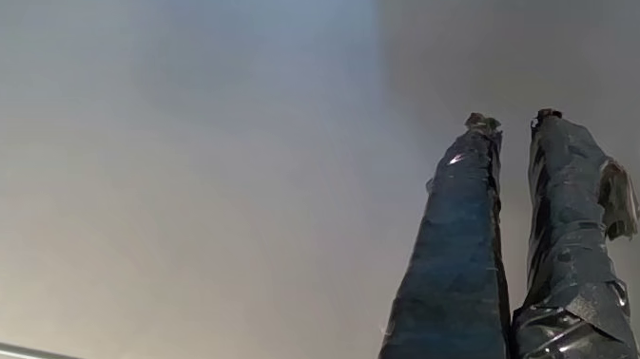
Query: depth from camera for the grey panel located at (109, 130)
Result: 22.1 centimeters
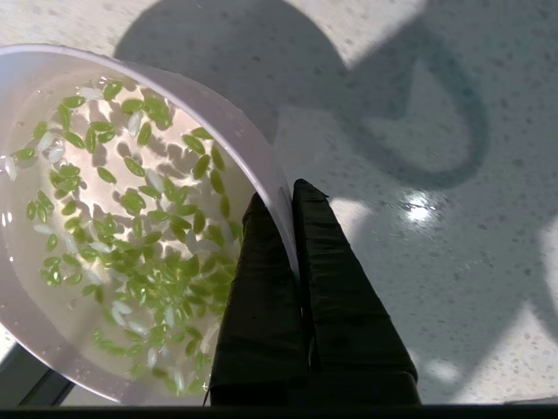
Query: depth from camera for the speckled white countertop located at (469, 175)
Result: 17.4 centimeters
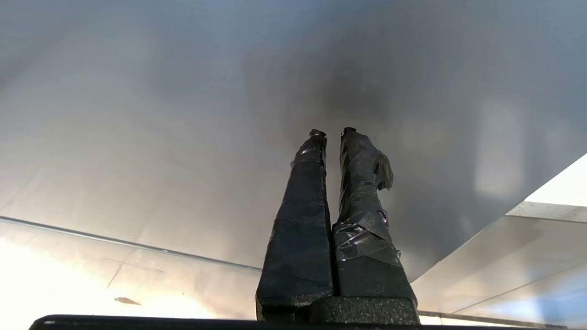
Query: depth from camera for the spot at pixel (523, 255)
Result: 48.9 centimeters
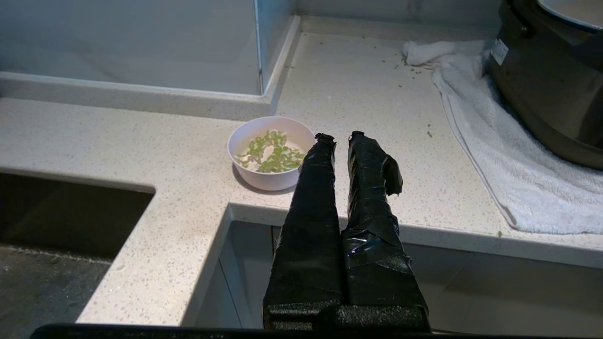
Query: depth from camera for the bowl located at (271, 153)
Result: 42.4 centimeters
